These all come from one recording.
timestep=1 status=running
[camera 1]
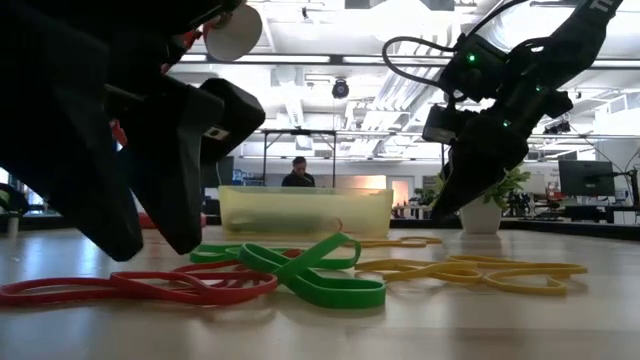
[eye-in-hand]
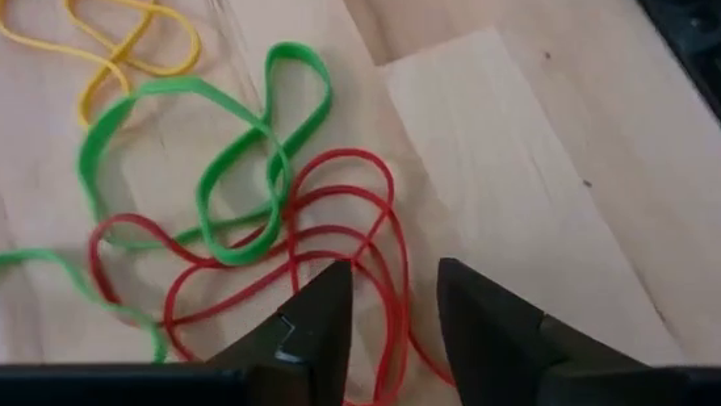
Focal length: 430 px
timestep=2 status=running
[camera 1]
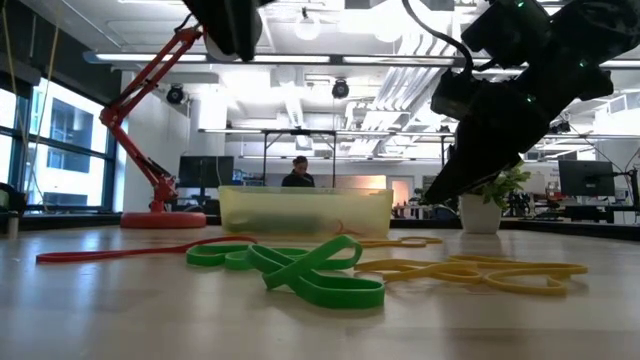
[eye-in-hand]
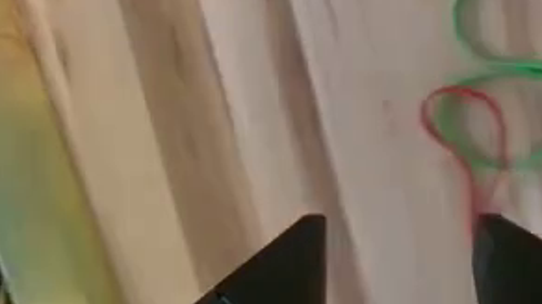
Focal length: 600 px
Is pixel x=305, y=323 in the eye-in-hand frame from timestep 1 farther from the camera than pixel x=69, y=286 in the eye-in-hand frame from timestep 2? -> no
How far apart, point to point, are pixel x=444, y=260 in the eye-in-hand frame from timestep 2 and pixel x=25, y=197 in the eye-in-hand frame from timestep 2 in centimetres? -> 19.8 cm
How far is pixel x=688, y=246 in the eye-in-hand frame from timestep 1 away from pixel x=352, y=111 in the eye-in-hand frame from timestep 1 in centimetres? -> 11.3 cm
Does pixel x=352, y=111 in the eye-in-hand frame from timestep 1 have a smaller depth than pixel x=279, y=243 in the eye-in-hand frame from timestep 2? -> no
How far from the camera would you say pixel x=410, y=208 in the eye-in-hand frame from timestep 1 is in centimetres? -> 13.1 cm
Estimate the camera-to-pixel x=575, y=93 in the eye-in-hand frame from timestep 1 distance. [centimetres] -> 14.1 cm
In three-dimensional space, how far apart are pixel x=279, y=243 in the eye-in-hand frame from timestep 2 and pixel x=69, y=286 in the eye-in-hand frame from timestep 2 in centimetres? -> 24.4 cm
